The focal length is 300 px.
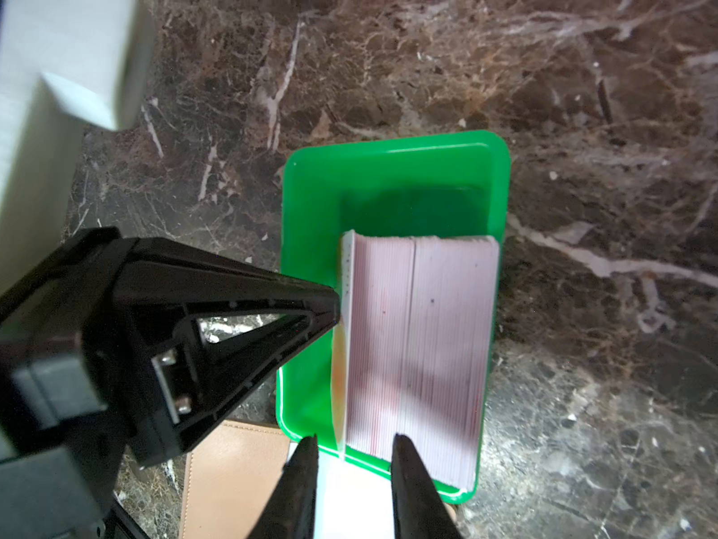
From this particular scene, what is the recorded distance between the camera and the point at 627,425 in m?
0.128

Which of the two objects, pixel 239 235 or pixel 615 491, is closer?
pixel 615 491

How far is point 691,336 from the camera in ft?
0.392

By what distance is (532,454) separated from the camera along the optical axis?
143 mm

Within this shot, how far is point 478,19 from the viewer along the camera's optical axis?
14.6 cm

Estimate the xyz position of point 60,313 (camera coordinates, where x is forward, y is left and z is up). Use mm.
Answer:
(70, 72, -10)

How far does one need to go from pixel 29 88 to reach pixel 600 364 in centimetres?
20.0

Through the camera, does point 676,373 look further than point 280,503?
Yes

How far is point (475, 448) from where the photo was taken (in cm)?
10.7

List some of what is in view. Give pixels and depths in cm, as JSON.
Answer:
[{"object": "tray", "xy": [394, 154], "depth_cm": 12.5}]

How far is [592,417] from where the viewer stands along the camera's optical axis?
0.133 metres

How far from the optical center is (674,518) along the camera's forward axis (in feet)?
0.403

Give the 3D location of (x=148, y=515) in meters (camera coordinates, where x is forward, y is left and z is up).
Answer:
(0.272, 0.199, -0.216)

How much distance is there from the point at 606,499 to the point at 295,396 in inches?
5.71

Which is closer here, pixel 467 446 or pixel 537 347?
pixel 467 446

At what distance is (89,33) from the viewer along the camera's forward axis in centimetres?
6.3

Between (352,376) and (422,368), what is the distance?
3.0 centimetres

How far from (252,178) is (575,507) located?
0.791 ft
